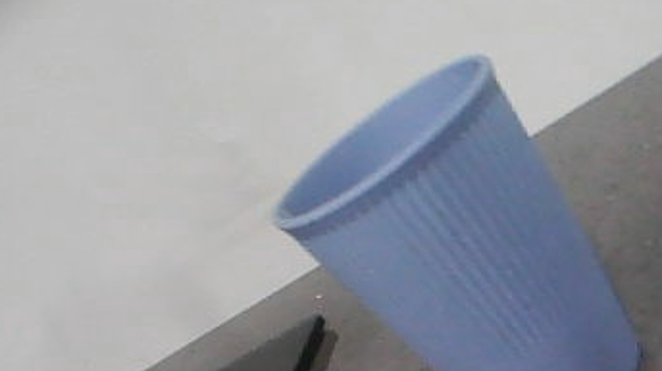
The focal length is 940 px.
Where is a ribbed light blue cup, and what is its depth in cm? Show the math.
Position in the image: (433, 208)
Opposite edges: (406, 340), (557, 189)
Apparent span = √((557 − 406)² + (340 − 189)²) = 214 px
Physical span ≈ 6.4 cm
Depth = focal length × physical span / apparent span = 940 × 6.4 / 214 = 28.1 cm
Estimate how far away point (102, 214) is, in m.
0.63
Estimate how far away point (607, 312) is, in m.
0.30
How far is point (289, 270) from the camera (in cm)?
63.9
